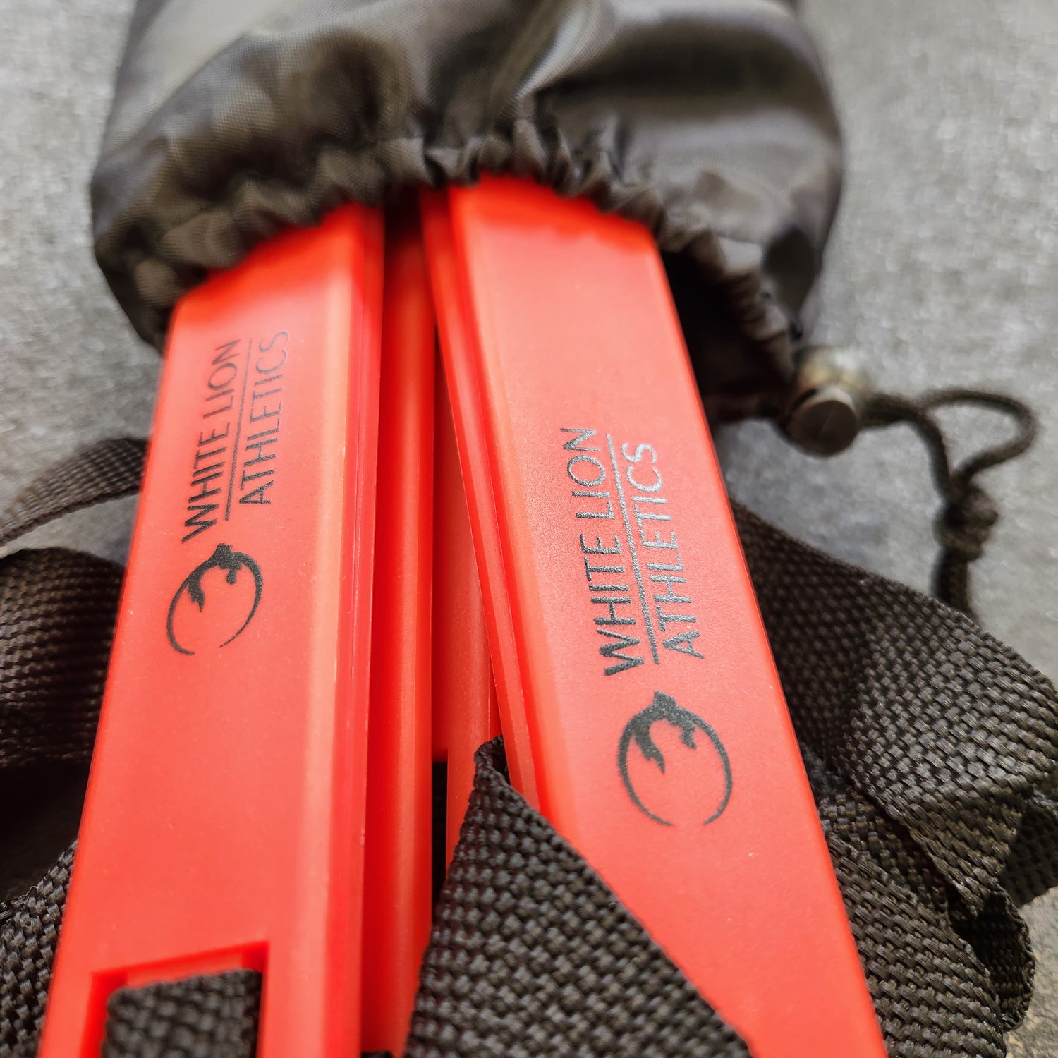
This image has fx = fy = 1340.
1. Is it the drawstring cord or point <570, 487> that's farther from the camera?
Farther: the drawstring cord
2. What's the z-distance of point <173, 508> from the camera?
184 mm, roughly.
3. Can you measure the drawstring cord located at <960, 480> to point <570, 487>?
~78 mm
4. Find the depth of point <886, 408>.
It's 224 mm away.
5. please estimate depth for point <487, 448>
I'd say 183 mm.
